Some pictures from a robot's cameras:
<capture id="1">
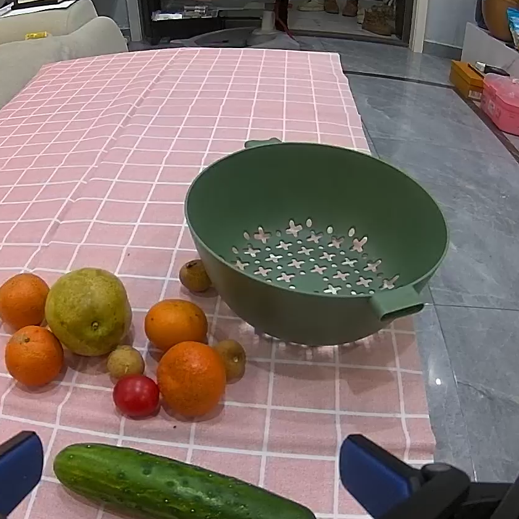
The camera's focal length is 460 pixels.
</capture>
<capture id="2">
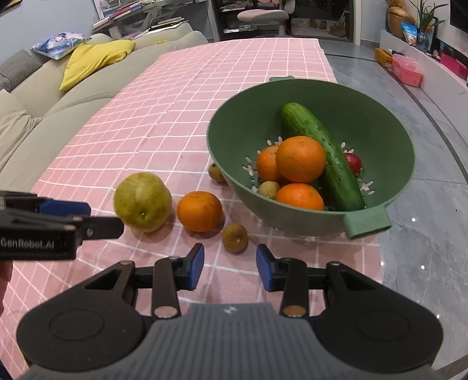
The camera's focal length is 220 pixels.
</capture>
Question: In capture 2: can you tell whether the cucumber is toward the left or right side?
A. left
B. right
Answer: B. right

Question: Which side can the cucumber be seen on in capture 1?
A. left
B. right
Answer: A. left

